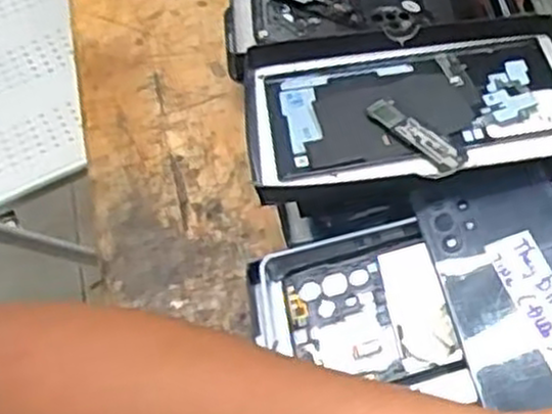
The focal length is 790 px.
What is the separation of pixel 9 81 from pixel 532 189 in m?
0.710

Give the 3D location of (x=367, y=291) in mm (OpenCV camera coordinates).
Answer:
(47, 43, 401)

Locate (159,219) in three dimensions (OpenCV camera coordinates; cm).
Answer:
(-5.9, 0.6, 46.2)

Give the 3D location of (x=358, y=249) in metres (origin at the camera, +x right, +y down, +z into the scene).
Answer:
(0.044, 0.022, 0.409)

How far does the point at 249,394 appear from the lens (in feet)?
1.043

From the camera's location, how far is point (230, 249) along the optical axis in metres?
0.445

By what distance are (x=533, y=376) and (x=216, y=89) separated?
0.902 ft

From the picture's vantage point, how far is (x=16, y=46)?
969 mm

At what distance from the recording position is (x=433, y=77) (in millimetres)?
438

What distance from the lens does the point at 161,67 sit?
53.2cm

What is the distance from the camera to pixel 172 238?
0.454m

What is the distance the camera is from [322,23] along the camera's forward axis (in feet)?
1.657

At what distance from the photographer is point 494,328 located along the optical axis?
14.03 inches

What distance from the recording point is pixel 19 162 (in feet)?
2.879
